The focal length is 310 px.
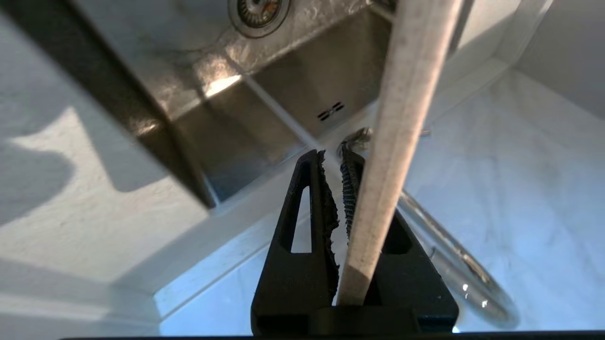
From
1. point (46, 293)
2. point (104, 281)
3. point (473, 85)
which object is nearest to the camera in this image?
point (46, 293)

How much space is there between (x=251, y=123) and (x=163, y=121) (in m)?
0.146

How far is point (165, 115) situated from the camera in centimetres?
52.0

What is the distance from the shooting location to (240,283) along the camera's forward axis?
0.493 metres

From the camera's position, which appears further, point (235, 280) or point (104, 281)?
point (235, 280)

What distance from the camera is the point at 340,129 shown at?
1.667 feet

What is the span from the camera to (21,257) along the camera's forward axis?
290 millimetres

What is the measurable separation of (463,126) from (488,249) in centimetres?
23.9

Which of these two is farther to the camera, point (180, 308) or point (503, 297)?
point (180, 308)

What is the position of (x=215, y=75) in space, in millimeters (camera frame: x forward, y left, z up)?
(538, 153, 165)

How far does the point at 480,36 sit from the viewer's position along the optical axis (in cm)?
56.2

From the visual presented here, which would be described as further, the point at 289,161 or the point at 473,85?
the point at 473,85

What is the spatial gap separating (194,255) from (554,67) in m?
0.744

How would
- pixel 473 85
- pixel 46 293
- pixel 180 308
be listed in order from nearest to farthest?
pixel 46 293, pixel 180 308, pixel 473 85

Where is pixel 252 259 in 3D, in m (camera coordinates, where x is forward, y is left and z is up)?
(0.509, 0.084, -0.150)

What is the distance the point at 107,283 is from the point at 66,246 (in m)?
0.107

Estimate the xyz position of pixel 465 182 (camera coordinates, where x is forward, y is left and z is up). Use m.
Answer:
(0.533, -0.284, -0.024)

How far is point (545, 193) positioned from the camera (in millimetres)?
511

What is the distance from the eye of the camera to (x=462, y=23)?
19.79 inches

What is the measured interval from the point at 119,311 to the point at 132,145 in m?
0.248

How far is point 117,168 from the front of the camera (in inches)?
11.30

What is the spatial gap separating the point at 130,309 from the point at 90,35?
359 mm

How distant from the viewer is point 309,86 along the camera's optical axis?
549mm
